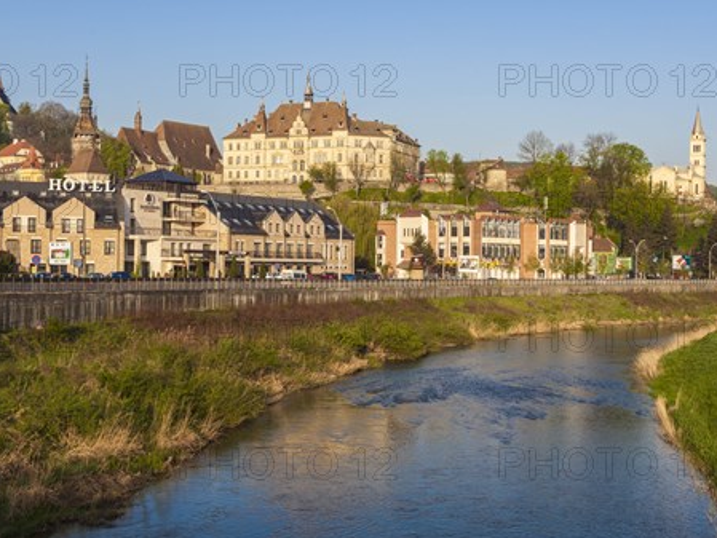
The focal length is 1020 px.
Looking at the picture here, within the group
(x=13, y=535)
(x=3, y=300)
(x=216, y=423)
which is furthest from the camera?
(x=3, y=300)

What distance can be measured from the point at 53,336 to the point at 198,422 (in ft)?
43.4

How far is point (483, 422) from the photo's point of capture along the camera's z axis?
134 feet

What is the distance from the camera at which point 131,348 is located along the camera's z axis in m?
44.2

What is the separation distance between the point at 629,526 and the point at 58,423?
16.2 meters

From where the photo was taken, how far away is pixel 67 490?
86.4 feet

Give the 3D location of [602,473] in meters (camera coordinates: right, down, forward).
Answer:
(7.81, 6.53, 33.05)

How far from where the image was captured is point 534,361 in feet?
202

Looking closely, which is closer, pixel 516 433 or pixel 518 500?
pixel 518 500

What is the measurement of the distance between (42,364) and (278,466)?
1227 cm

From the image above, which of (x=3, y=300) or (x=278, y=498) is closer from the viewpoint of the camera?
(x=278, y=498)

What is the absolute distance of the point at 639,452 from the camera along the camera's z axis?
1417 inches

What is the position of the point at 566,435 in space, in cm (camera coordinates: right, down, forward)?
(779, 623, 3873)

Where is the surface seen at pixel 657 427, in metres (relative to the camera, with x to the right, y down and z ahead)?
(11.78, 6.24, 40.82)

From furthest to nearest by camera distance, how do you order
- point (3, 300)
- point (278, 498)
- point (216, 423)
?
1. point (3, 300)
2. point (216, 423)
3. point (278, 498)

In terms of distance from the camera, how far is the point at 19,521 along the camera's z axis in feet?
79.2

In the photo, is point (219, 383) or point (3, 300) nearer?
point (219, 383)

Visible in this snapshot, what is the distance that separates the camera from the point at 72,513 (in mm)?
25511

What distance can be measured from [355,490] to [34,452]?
357 inches

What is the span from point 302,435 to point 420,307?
40413 mm

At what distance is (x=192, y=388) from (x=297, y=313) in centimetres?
2578

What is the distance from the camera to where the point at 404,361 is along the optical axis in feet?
197

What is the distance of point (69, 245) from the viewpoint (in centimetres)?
7694
